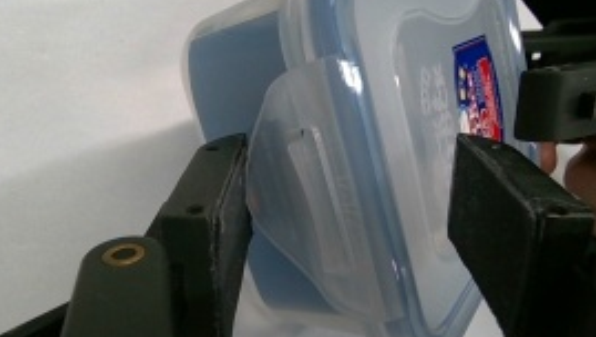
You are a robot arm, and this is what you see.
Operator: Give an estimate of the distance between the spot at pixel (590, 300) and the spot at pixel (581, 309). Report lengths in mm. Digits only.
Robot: 3
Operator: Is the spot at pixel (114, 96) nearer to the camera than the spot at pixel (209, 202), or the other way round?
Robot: spot at pixel (209, 202)
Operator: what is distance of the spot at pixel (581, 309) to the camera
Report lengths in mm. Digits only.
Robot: 65
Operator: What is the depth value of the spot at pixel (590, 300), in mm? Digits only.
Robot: 63
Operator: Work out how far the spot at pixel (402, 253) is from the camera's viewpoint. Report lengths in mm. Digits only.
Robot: 92
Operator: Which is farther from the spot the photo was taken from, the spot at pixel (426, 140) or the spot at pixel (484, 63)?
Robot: spot at pixel (484, 63)
